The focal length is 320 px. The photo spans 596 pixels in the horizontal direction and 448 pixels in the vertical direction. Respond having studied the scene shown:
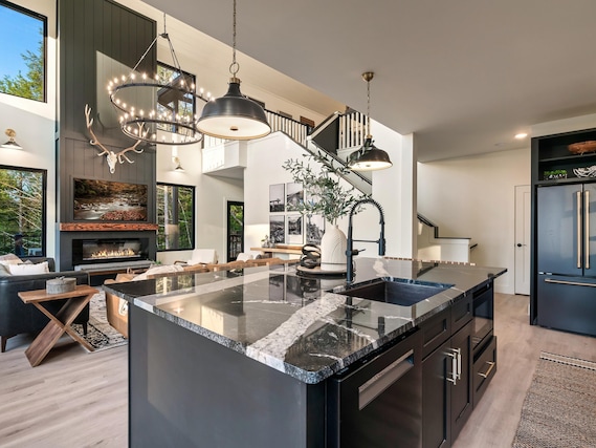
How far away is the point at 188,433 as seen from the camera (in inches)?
48.5

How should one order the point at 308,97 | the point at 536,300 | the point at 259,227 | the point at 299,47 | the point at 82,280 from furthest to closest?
1. the point at 308,97
2. the point at 259,227
3. the point at 536,300
4. the point at 82,280
5. the point at 299,47

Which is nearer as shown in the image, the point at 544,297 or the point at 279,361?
the point at 279,361

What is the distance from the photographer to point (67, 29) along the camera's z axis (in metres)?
6.17

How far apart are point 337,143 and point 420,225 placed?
9.47ft

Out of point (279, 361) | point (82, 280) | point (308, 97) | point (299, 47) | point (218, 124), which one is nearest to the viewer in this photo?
point (279, 361)

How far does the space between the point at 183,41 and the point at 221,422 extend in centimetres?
939

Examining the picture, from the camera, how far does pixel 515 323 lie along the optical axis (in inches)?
173

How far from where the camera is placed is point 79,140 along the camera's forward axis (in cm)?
628

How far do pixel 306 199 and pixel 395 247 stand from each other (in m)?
2.49

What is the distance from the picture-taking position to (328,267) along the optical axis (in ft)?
7.06

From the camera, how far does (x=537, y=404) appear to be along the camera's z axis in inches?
95.1

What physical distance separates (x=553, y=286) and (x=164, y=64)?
9.47m

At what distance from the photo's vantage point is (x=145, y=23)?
7.45 metres

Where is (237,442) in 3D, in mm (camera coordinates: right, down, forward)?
(-199, 706, 1020)

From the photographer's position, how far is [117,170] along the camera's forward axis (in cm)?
683

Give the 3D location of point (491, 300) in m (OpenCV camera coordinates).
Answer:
(1.51, 0.60, 2.55)

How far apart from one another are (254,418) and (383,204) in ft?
14.6

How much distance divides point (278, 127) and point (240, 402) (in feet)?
26.1

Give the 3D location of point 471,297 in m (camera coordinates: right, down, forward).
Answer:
(1.07, 0.45, 2.02)

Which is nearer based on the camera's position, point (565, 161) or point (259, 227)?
point (565, 161)

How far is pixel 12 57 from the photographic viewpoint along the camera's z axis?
6.11 metres

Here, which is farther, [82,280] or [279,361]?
[82,280]
